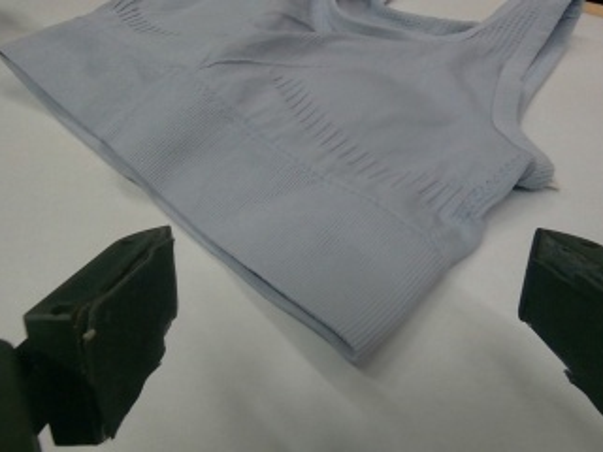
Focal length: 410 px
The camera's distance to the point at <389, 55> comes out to 26.3 centimeters.
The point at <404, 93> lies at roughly 23.3 centimeters from the camera.
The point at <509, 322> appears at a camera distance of 14.8 centimeters.
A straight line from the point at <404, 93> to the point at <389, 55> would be 4.6 centimeters long.
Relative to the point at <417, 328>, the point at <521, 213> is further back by 3.8 centimeters.
